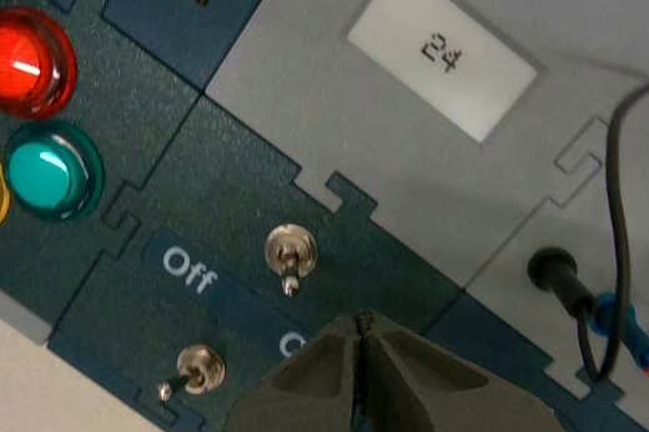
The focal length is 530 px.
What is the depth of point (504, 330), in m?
0.168
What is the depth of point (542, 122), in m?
0.150
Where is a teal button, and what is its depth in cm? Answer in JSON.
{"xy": [51, 155], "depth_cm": 16.1}
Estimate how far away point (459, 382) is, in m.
0.092
